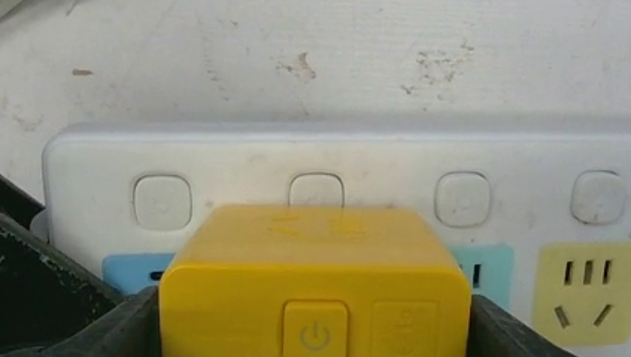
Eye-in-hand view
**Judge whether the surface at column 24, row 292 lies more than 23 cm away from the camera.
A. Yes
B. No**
B.

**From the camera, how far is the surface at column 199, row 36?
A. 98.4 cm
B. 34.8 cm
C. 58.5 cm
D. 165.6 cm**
B.

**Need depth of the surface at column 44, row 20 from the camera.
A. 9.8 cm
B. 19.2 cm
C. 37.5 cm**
C.

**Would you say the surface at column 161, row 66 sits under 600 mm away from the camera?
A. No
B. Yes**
B.

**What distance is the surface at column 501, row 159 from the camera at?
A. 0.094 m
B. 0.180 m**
B.

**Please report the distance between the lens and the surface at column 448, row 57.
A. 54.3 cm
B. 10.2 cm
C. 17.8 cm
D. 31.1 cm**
D.

